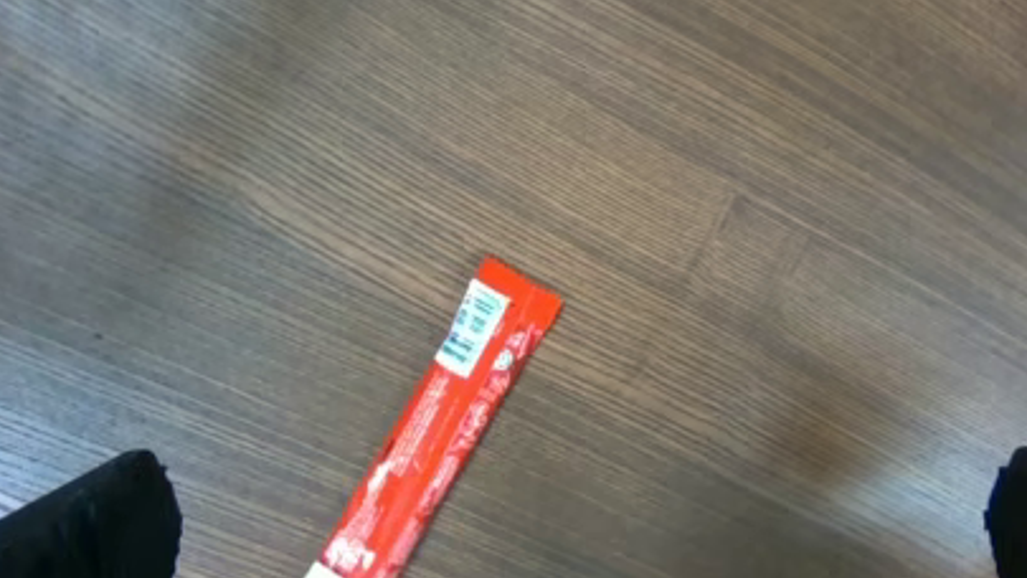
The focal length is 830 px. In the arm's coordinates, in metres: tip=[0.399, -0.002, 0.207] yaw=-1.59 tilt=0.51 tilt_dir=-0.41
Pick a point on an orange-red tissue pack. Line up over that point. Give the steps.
Orange-red tissue pack: at (510, 308)
Spot straight below the gripper: (459, 300)
Offset right in the image ≈ 0.019 m
Offset up in the image ≈ -0.003 m
Image right, in the arm's axes = (cos(yaw), sin(yaw)) = (cos(-1.59), sin(-1.59)) = (-0.019, -1.000)
Image up, in the arm's axes = (-sin(yaw), cos(yaw)) = (1.000, -0.019)
Move = offset right * image right + offset up * image up = 0.019 * (-0.019, -1.000) + (-0.003) * (1.000, -0.019) = (-0.003, -0.019) m
Target = tip + move = (0.399, -0.002) + (-0.003, -0.019) = (0.396, -0.021) m
Length of the move = sqrt((-0.003)^2 + (-0.019)^2) = 0.019 m
Lined up to begin with (within 0.02 m)? 0.019 < 0.02, so yes
